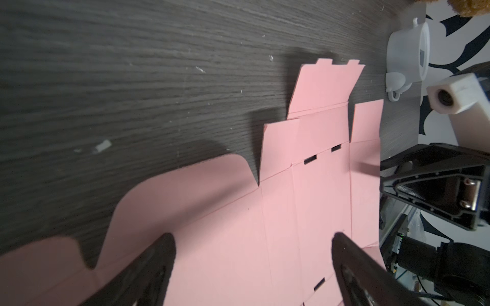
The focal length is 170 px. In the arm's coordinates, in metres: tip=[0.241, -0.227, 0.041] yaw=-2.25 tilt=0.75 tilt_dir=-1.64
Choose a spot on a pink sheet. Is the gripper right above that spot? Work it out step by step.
Pink sheet: at (254, 235)
Where the gripper would land: (223, 223)
Error right in the image ≈ 0.027 m
Error up in the image ≈ -0.018 m
Image right, in the arm's axes = (cos(yaw), sin(yaw)) = (cos(-2.25), sin(-2.25)) = (-0.628, -0.778)
Image up, in the arm's axes = (-sin(yaw), cos(yaw)) = (0.778, -0.628)
Move = error right · image right + error up · image up = 0.027 · (-0.628, -0.778) + (-0.018) · (0.778, -0.628) = (-0.031, -0.010) m
Target = tip + move = (0.241, -0.227) + (-0.031, -0.010) = (0.210, -0.237) m
Distance to move = √((-0.031)² + (-0.010)²) = 0.033 m
Lined up (within 0.02 m)? 0.033 ≥ 0.02, so no
